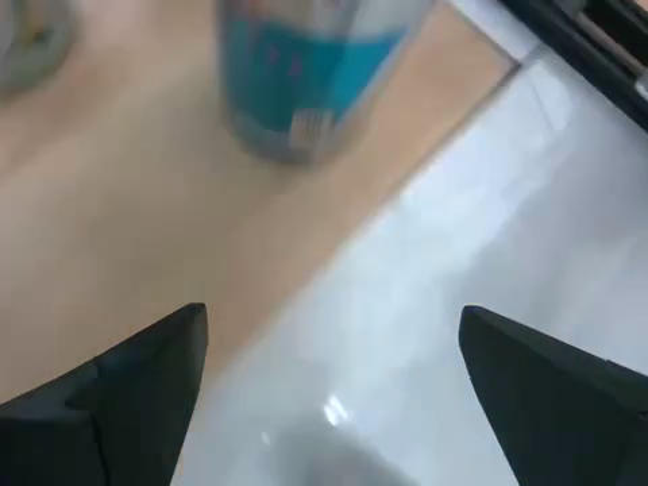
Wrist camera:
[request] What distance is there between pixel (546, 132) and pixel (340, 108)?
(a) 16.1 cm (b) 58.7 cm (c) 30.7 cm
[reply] (c)
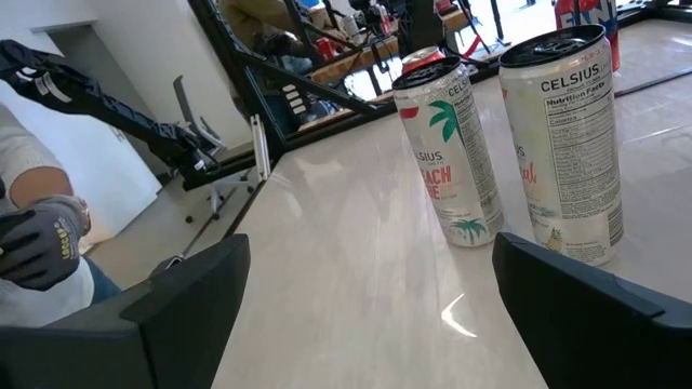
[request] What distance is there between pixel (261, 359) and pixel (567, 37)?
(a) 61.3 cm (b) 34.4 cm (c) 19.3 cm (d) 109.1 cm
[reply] (b)
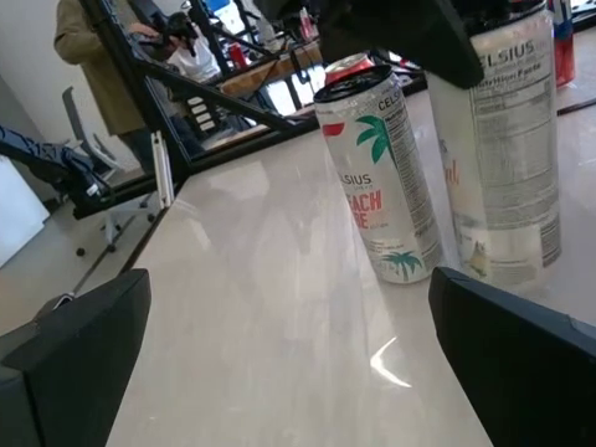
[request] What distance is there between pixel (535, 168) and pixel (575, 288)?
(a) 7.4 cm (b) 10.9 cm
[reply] (b)
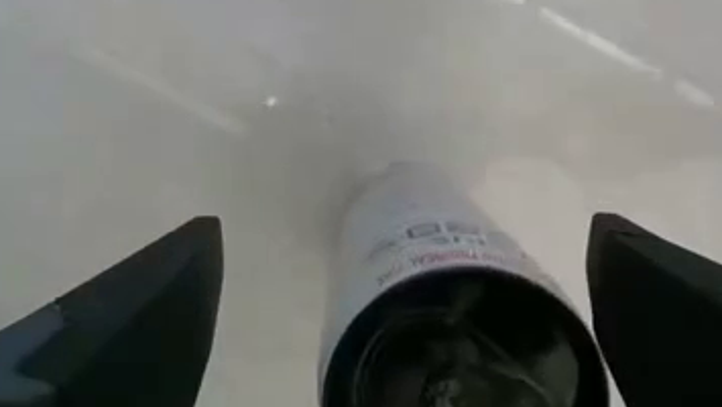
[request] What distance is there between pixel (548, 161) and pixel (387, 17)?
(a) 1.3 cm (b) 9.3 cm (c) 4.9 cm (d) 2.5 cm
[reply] (b)
